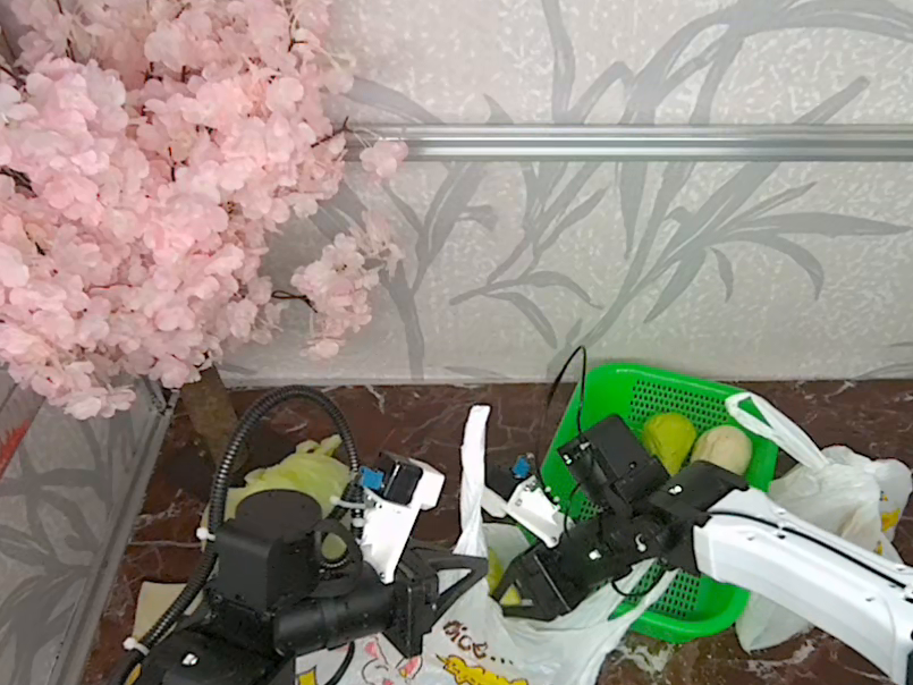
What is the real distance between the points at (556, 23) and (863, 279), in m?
0.552
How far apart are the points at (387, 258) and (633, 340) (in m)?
0.465
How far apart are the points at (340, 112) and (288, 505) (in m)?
0.578
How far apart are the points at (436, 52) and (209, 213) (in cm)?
32.7
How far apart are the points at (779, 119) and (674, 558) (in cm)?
60.0
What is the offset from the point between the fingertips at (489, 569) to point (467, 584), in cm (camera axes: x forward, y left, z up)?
-1.3, 1.7, -1.0
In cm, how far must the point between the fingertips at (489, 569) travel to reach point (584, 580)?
9.9
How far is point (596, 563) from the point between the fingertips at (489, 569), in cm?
10.0
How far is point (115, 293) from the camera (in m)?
0.782
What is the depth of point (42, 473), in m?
0.997
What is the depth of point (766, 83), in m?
0.936
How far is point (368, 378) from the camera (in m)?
1.263
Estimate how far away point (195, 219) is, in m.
0.752
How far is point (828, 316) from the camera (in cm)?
119.7
